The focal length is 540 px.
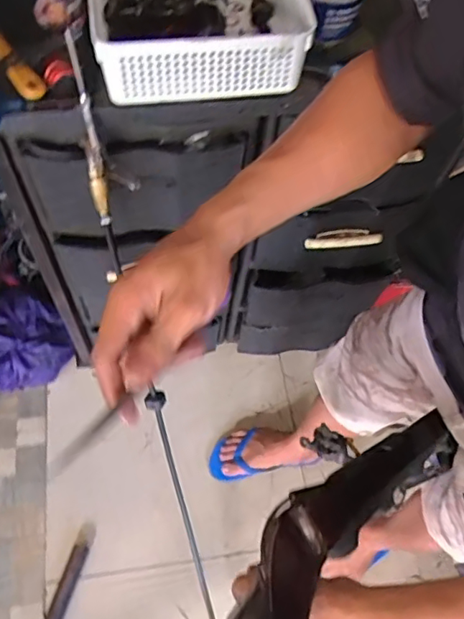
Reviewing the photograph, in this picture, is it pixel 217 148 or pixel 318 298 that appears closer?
pixel 217 148

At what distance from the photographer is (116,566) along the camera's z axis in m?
1.22

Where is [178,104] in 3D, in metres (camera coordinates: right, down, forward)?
(-0.064, -0.245, 0.636)

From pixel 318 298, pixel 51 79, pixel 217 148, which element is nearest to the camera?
pixel 51 79

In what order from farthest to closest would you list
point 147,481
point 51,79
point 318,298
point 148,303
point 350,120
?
point 147,481 > point 318,298 > point 51,79 > point 350,120 > point 148,303

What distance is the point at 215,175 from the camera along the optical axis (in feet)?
2.51

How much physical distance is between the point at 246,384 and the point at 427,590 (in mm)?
973

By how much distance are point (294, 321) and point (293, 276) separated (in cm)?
15.5

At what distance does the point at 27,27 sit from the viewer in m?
0.70

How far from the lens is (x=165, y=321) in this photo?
1.185ft

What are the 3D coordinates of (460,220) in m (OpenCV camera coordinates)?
(0.244, -0.096, 0.584)

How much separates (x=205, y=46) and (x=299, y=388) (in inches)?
39.43

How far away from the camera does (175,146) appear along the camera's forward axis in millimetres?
713

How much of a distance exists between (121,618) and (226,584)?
230 mm

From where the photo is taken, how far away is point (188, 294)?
36.5 cm

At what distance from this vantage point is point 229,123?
691 millimetres

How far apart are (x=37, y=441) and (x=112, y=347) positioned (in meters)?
1.06

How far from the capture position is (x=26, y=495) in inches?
50.37

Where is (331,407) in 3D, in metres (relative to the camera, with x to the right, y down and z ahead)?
(0.163, 0.160, 0.910)

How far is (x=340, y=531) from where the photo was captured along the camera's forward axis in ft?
1.57

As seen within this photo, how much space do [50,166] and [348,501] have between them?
0.53m

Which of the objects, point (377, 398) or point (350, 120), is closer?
point (350, 120)

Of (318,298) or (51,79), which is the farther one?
(318,298)
